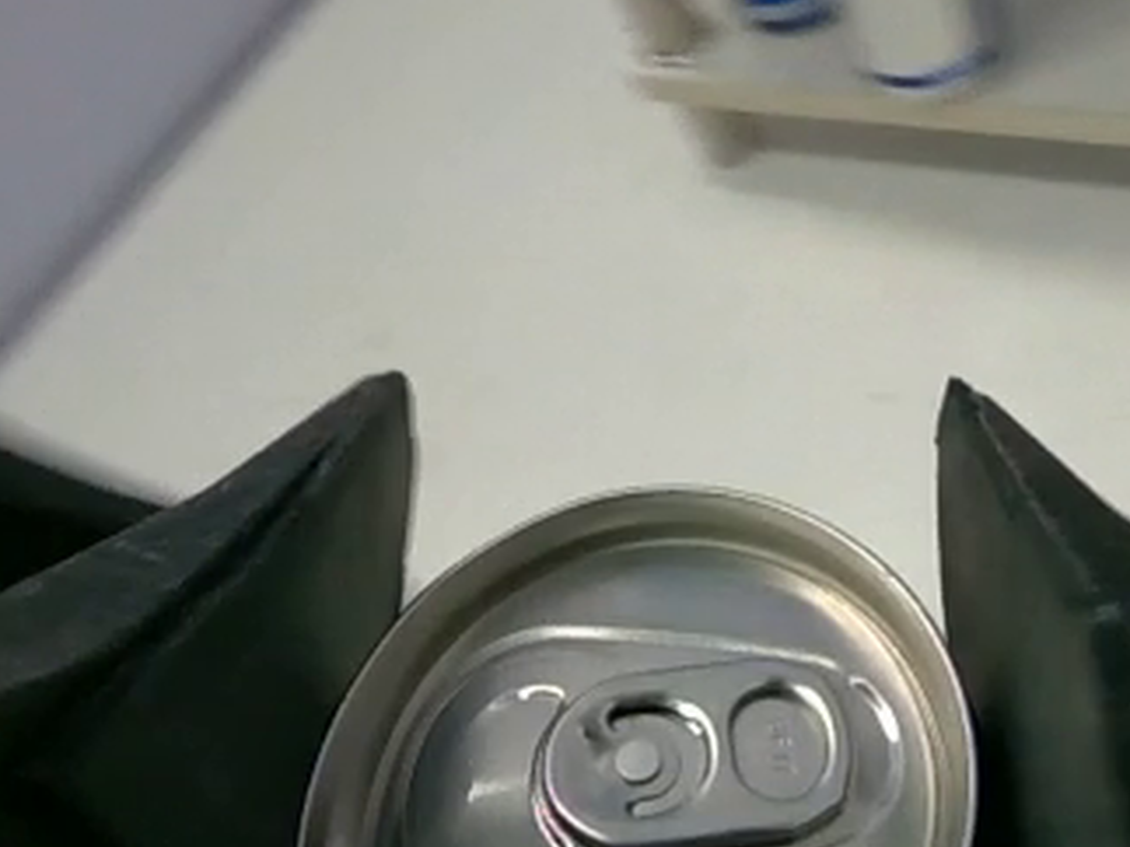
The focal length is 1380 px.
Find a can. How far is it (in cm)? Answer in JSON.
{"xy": [638, 831], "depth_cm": 9.2}
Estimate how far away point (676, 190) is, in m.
0.611
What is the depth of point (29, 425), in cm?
68.2
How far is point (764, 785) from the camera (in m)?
0.094
